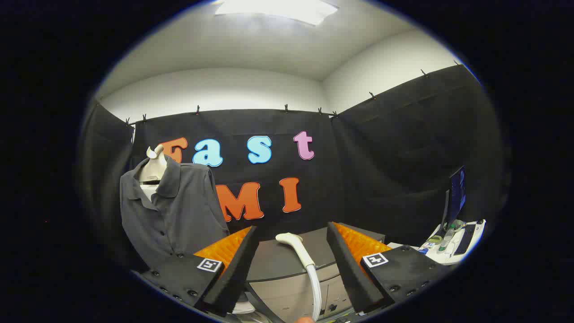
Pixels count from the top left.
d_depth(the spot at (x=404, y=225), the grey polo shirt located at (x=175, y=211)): 50.4 cm
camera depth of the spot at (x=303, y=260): 38.6 cm
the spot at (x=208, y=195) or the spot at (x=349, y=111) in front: The spot at (x=208, y=195)
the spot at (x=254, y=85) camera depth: 177.1 cm
